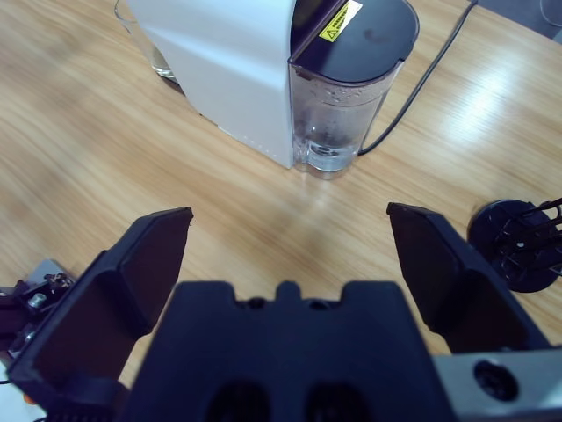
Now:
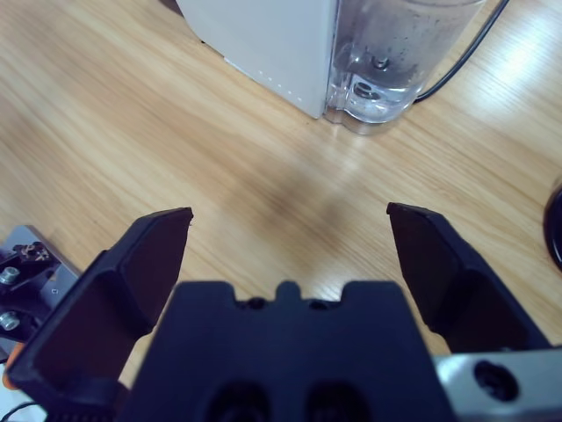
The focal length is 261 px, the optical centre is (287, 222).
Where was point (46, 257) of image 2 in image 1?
[69, 284]
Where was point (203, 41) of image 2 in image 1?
[201, 114]
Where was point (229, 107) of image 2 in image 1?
[222, 162]
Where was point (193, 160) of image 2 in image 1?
[193, 202]
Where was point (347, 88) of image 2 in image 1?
[307, 148]
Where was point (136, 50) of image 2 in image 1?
[148, 120]
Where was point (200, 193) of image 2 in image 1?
[200, 229]
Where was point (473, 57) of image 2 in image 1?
[403, 120]
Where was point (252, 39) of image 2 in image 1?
[238, 116]
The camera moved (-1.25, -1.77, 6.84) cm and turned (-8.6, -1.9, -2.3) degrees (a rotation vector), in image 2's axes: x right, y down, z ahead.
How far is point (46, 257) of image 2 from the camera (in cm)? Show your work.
Same point in image 1: (69, 284)
Lens distortion: small
With the camera's turn undone = (69, 284) rotated by (8.6, 1.9, 2.3) degrees = (86, 235)
Parallax in x = 86 - 46 = 40 px
Pixels from centre = 86 - 287 = -201 px
Depth = (focal length * move right - pixels from centre * move ahead) / parallax = (261 * (-1.25) - (-201) * 6.84) / 40 = (-326.25 - (-1374.84)) / 40 = 1048.59 / 40 = 26.2 cm
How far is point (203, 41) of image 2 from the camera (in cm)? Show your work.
Same point in image 1: (201, 114)
Lens distortion: small
With the camera's turn undone = (201, 114) rotated by (8.6, 1.9, 2.3) degrees = (210, 63)
Parallax in y = 63 - 41 = 22 px
Pixels from centre = 63 - 222 = -159 px
Depth = (focal length * move down - pixels from centre * move ahead) / parallax = (261 * (-1.77) - (-159) * 6.84) / 22 = (-461.97 - (-1087.56)) / 22 = 625.59 / 22 = 28.4 cm
